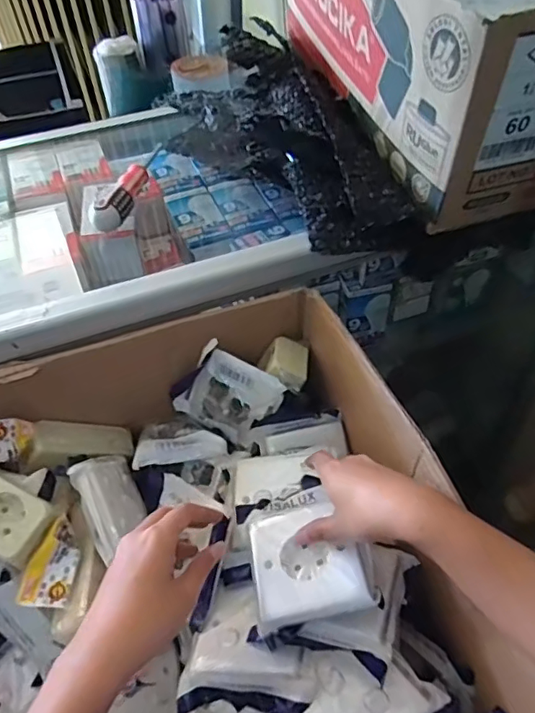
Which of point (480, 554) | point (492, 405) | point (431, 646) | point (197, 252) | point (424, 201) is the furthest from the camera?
point (492, 405)

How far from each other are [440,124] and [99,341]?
15.10 inches

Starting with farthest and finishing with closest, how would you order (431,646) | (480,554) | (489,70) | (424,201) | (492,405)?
1. (492,405)
2. (424,201)
3. (431,646)
4. (489,70)
5. (480,554)

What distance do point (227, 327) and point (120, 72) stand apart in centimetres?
116.4

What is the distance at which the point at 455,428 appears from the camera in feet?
3.94

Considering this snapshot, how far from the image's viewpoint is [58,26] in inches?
94.56

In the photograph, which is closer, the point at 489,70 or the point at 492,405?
the point at 489,70

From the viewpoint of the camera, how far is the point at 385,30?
498 mm

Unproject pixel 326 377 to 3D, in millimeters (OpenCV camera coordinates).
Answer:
(65, 23, 595)

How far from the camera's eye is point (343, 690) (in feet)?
1.32

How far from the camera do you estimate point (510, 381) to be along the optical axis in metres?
1.07

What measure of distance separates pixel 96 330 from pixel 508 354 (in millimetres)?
810

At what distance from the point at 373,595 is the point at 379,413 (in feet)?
0.51

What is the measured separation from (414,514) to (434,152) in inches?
12.90

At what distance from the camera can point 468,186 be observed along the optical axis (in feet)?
1.67

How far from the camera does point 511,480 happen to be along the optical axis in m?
1.16

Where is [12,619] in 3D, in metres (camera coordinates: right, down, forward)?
(-0.230, 0.238, 0.488)

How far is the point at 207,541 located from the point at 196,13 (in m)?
1.75

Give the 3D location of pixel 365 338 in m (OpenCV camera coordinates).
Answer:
(0.140, -0.025, 0.773)

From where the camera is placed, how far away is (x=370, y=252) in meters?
0.56

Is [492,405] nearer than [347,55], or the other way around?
[347,55]

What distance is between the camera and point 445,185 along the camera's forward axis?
0.50m

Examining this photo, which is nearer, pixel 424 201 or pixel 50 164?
pixel 424 201
